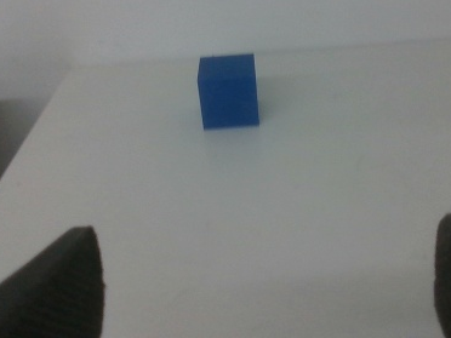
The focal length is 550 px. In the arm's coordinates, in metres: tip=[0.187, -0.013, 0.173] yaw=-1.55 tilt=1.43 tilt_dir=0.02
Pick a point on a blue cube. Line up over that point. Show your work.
Blue cube: pixel (230, 91)
Where the gripper would land: below the image
Offset right in the image ≈ -0.029 m
Offset up in the image ≈ 0.338 m
Image right, in the arm's axes = (cos(yaw), sin(yaw)) = (cos(-1.55), sin(-1.55)) = (0.021, -1.000)
Image up, in the arm's axes = (-sin(yaw), cos(yaw)) = (1.000, 0.021)
Move = offset right × image right + offset up × image up = -0.029 × (0.021, -1.000) + 0.338 × (1.000, 0.021) = (0.337, 0.036) m
Goal = tip + move = (0.187, -0.013) + (0.337, 0.036) = (0.524, 0.023) m
Distance to move = √(0.337² + 0.036²) = 0.339 m
Lined up already (within 0.02 m)? 0.339 ≥ 0.02, so no
